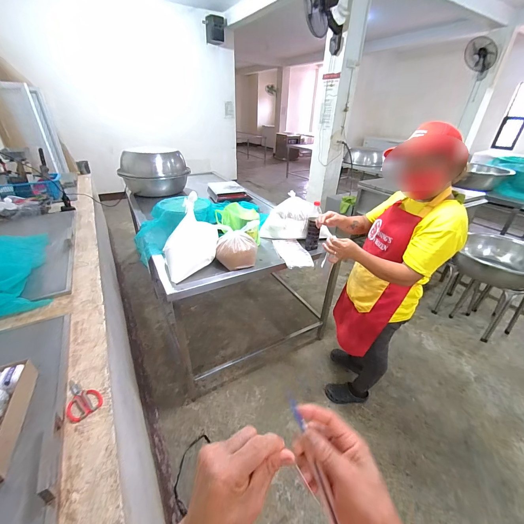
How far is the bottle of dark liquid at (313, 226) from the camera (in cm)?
143.6
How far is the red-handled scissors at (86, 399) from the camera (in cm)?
71.0
